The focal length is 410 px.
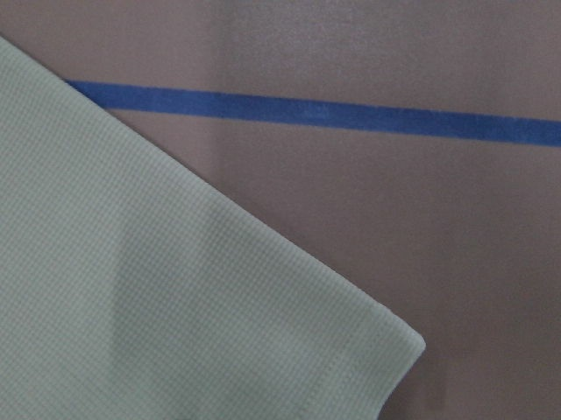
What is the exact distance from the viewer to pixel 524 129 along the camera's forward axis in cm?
15.9

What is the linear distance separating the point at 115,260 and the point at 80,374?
0.047 m

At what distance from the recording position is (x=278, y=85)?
0.162 metres

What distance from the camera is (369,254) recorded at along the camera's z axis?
16.0 cm

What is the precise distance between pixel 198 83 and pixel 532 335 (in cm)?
16.6

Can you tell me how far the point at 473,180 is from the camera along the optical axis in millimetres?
160

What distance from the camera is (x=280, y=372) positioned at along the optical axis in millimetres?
157

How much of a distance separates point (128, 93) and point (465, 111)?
134 mm

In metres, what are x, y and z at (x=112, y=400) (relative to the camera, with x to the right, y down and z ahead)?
(-0.067, 0.076, 0.160)

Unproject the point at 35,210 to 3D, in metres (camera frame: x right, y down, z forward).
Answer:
(-0.099, 0.001, 0.162)

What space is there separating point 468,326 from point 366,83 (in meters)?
0.104

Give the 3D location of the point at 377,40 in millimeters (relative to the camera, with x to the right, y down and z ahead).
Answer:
(38, -67, 161)

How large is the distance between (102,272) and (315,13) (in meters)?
0.134

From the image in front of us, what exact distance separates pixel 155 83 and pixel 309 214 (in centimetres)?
8.1

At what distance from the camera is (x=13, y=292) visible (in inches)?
6.36

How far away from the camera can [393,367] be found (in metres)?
0.156

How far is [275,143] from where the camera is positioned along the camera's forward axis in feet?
0.530

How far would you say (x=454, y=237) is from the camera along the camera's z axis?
160mm
